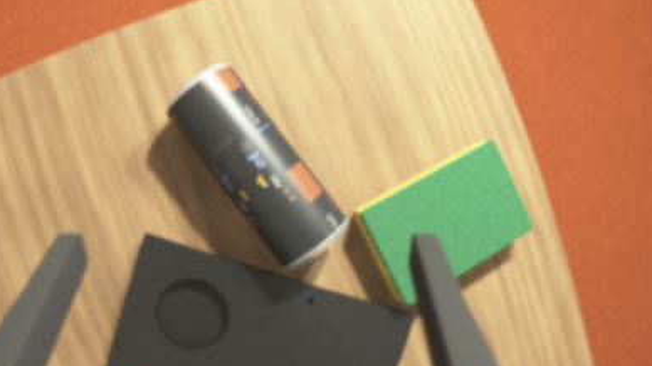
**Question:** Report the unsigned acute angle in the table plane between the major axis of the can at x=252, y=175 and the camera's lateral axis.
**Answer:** Approx. 52 degrees.

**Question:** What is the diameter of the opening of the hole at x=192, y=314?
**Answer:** Approx. 2.0 inches.

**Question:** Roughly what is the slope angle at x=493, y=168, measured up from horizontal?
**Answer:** Approx. 0 degrees.

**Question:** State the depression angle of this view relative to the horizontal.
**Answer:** Approx. 79 degrees.

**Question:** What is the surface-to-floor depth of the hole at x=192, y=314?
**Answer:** Approx. 0.4 inches.

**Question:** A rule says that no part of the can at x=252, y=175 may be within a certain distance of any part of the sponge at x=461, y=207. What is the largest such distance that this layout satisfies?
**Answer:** Approx. 0.4 inches.

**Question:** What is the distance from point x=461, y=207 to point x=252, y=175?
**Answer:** Approx. 5.8 inches.

